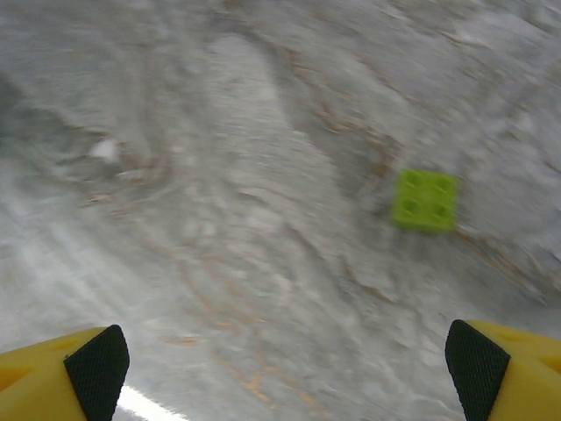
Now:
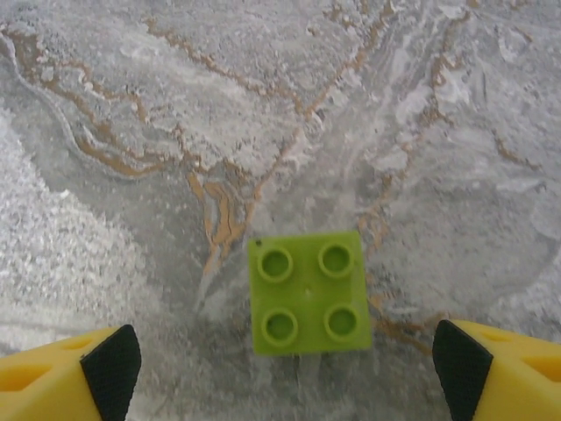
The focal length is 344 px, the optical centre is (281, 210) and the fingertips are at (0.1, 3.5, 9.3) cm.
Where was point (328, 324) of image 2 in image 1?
[433, 210]
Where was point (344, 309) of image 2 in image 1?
[443, 206]
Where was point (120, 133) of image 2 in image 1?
[334, 109]
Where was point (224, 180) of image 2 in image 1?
[384, 143]
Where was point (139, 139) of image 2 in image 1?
[344, 114]
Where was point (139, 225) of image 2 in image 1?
[335, 156]
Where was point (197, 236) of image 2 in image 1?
[363, 167]
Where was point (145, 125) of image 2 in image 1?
[348, 108]
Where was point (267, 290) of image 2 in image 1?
[407, 189]
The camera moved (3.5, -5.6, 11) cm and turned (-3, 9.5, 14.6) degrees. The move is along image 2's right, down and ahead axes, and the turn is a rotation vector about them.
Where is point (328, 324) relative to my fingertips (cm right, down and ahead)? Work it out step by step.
Match in image 1: (433, 210)
Lens distortion: small
With the camera's turn undone = (433, 210) rotated by (3, -9.5, -14.6) degrees = (363, 163)
Disparity in y = 163 - 324 = -161 px
Pixels from centre = 163 - 210 = -47 px
Depth = (focal length * move down - pixels from centre * move ahead) / disparity = (344 * (-5.6) - (-47) * 11) / (-161) = (-1926.4 - (-517)) / (-161) = -1409.4 / (-161) = 8.8 cm
Right of the camera = (x - centre x) * depth / focal length = (328 - 281) * 8.8 / 344 = 1.2 cm
Down from the camera = (y - centre y) * depth / focal length = (324 - 210) * 8.8 / 344 = 2.9 cm
Offset = (right, down, depth) - fingertips = (1.2, 2.9, 8.8) - (0.1, 3.5, 9.3) = (1.1, -0.6, -0.5) cm
Between the fingers? yes
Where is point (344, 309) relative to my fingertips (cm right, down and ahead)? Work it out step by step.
Match in image 1: (443, 206)
Lens distortion: small
With the camera's turn undone = (443, 206) rotated by (3, -9.5, -14.6) degrees = (371, 157)
Disparity in y = 157 - 309 = -152 px
Pixels from centre = 157 - 210 = -53 px
Depth = (focal length * move down - pixels from centre * move ahead) / disparity = (344 * (-5.6) - (-53) * 11) / (-152) = (-1926.4 - (-583)) / (-152) = -1343.4 / (-152) = 8.8 cm
Right of the camera = (x - centre x) * depth / focal length = (344 - 281) * 8.8 / 344 = 1.6 cm
Down from the camera = (y - centre y) * depth / focal length = (309 - 210) * 8.8 / 344 = 2.5 cm
Offset = (right, down, depth) - fingertips = (1.6, 2.5, 8.8) - (0.1, 3.5, 9.3) = (1.5, -1.0, -0.5) cm
Between the fingers? maybe
